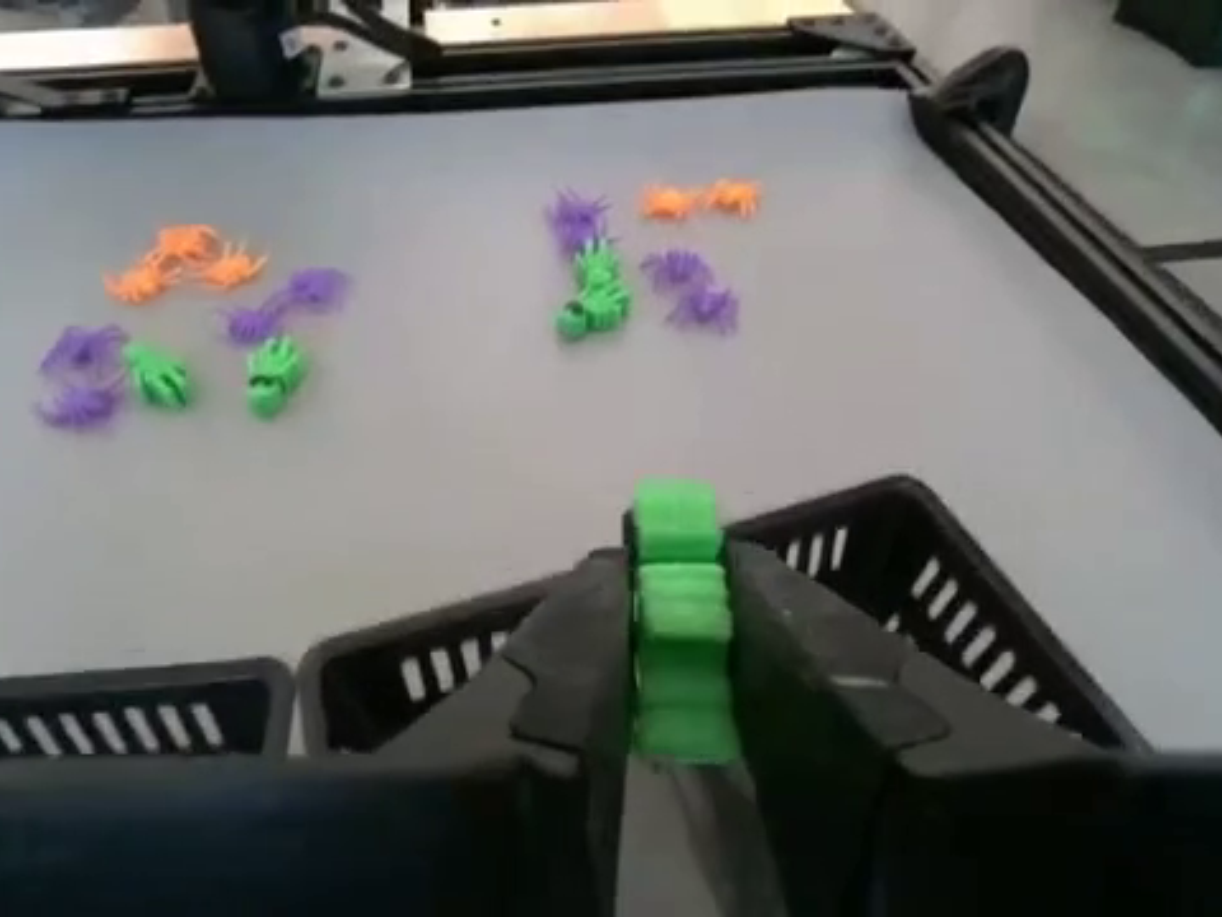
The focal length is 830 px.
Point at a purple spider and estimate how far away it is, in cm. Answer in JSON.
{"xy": [675, 268], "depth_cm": 36.1}
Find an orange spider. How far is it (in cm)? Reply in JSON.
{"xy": [670, 202], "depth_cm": 39.8}
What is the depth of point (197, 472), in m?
0.281
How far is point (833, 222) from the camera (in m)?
0.390
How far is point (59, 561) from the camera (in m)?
0.255
